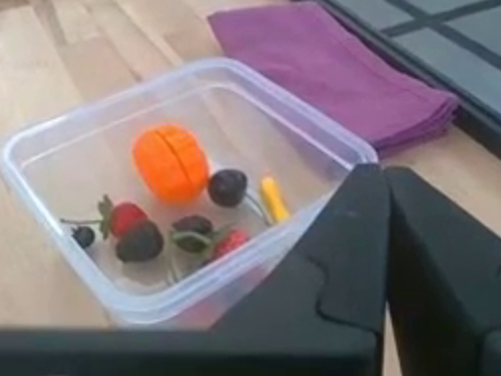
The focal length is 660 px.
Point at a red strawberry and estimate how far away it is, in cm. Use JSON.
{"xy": [126, 217], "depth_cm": 39.7}
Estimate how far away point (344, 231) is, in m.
0.079
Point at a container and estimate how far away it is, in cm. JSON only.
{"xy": [265, 136], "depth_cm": 45.3}
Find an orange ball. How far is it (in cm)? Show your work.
Position in the image: (170, 158)
Edges: (154, 127), (191, 201)
Apparent size = √((191 - 154)² + (201 - 127)²) = 83 px
Actual size ≈ 5.5 cm
Depth = focal length × actual size / apparent size = 660 × 5.5 / 83 = 43.7 cm
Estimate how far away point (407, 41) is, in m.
2.409
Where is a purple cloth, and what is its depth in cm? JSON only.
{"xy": [287, 39], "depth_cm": 60.0}
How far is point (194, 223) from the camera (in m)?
0.405
